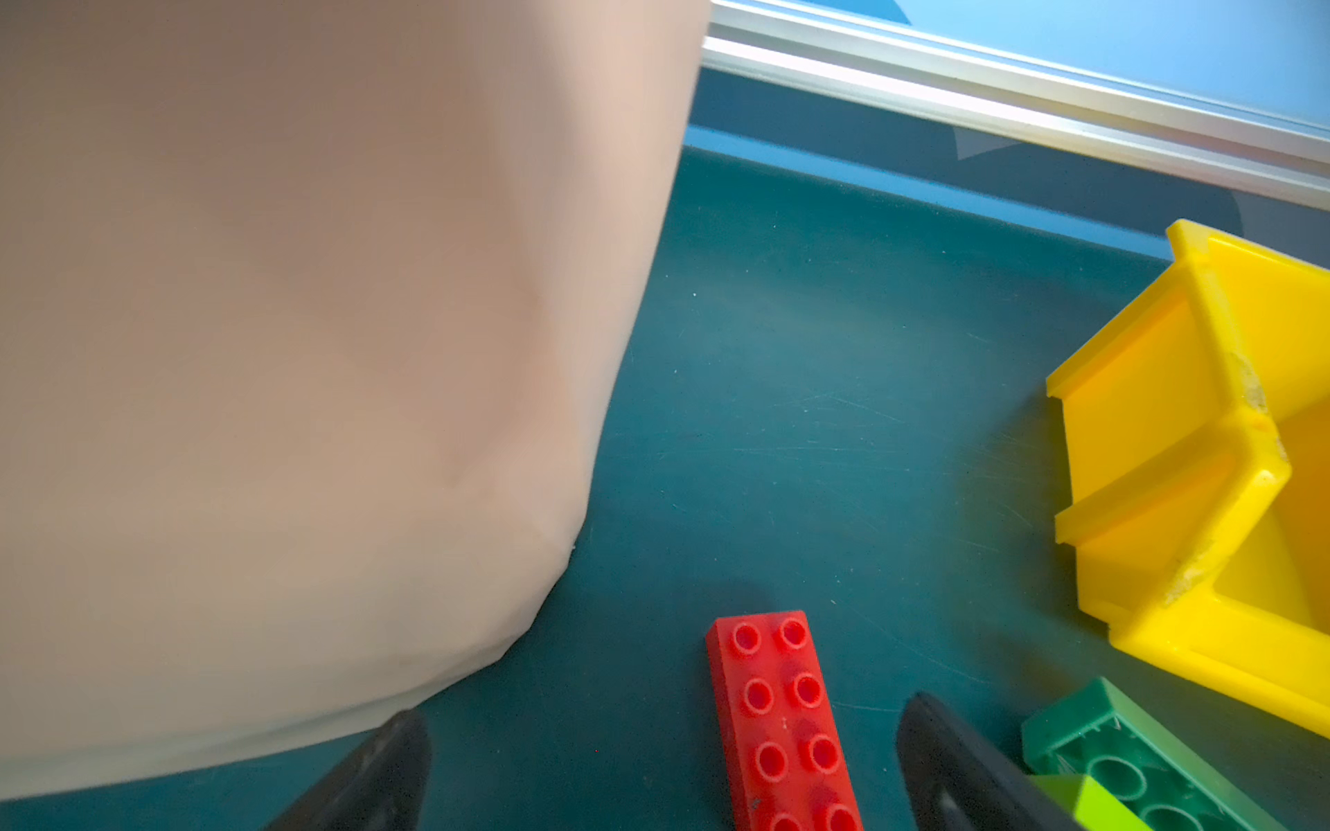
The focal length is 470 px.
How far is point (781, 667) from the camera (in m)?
0.148
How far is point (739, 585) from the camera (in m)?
0.178
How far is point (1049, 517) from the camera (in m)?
0.212
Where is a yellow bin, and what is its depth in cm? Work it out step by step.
Location: (1193, 393)
Edges: (1188, 221), (1188, 678)
Size in the image = 678 - 221 = 457 px
Physical size: about 17.6 cm
Distance = focal length * physical size / size in the image = 470 * 17.6 / 457 = 18.1 cm
